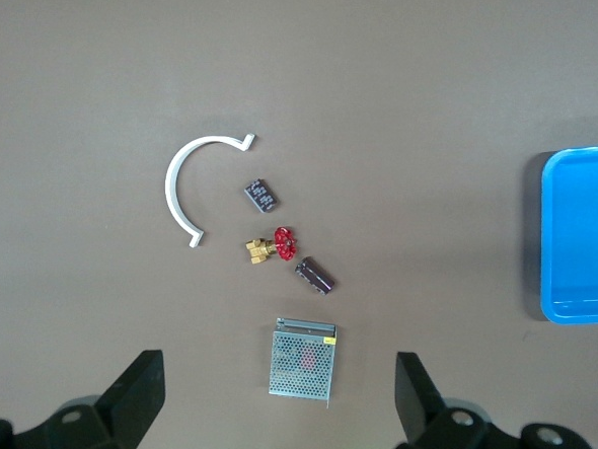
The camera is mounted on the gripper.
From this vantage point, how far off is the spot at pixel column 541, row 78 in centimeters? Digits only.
56.3

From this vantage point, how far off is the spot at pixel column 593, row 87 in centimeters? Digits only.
56.0

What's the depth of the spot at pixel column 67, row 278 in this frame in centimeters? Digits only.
67.3

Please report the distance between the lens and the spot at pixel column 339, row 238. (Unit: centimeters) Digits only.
62.5

